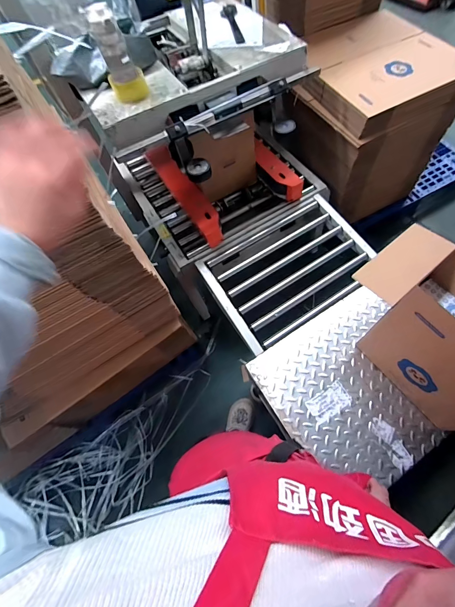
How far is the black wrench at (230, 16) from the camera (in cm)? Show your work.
Edges: (227, 3), (238, 44)
True size parallel to the image plane ≈ 14.6 cm
Size in the image = sqrt((238 - 227)^2 + (44 - 3)^2) = 42 px
Focal length ≈ 310 px
Distance = focal length * true size / size in the image = 310 * 14.6 / 42 = 107.8 cm
